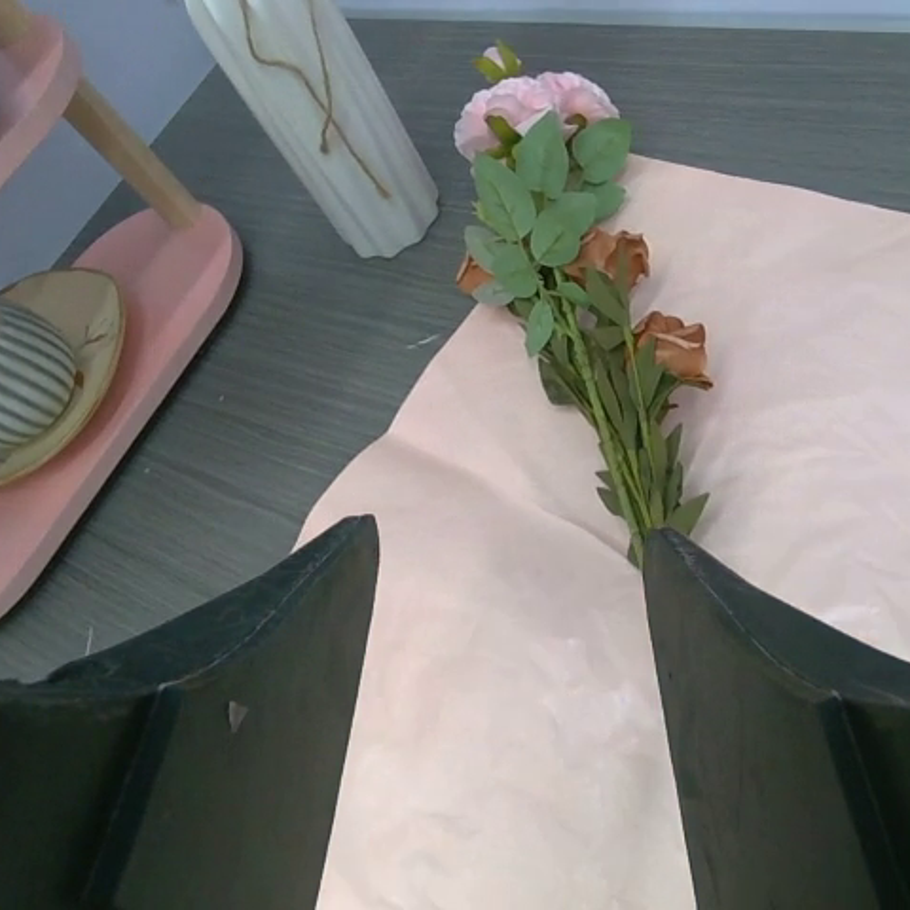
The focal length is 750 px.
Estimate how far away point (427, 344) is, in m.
0.503
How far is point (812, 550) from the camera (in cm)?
36.3
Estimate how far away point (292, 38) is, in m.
0.411
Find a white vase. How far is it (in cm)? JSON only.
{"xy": [292, 57], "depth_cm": 41.7}
